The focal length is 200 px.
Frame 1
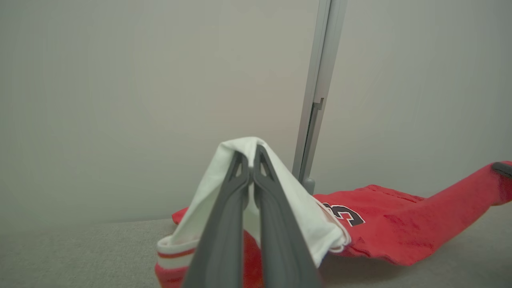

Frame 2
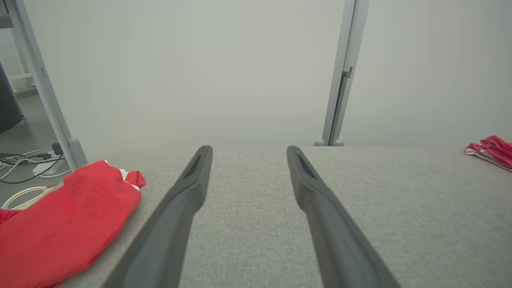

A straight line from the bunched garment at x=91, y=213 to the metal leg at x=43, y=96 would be 78 centimetres long.
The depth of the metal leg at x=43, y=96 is 66 centimetres.
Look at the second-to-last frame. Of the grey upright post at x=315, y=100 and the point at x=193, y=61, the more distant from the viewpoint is the grey upright post at x=315, y=100.
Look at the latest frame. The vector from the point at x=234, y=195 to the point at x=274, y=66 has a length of 47 centimetres.
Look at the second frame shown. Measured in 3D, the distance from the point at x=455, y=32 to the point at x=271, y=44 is 57 centimetres.
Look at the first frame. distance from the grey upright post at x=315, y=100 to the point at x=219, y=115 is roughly 26 centimetres
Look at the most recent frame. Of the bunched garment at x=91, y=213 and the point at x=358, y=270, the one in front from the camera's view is the point at x=358, y=270.
